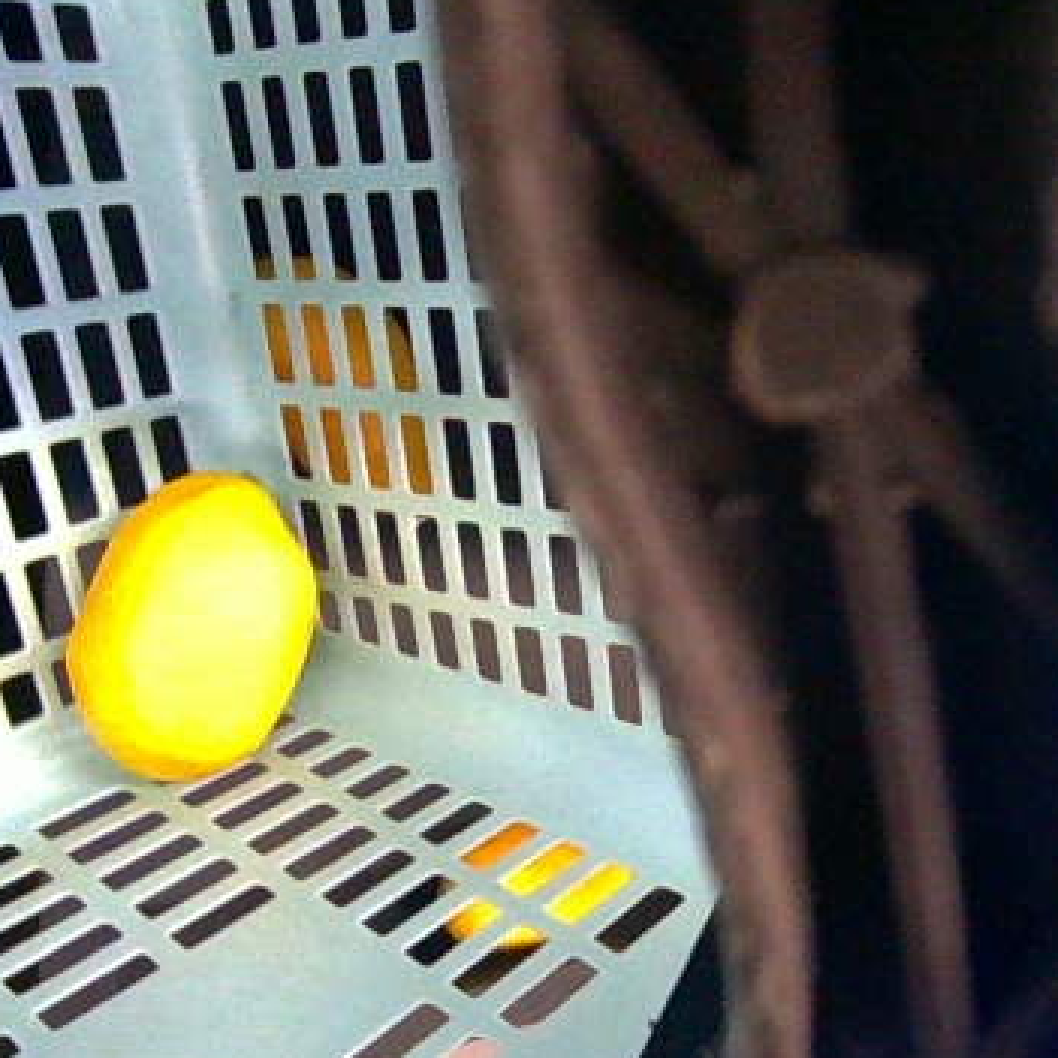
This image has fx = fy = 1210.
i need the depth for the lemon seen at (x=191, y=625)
Approx. 30 cm
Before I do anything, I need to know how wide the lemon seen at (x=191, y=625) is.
Approx. 6 cm
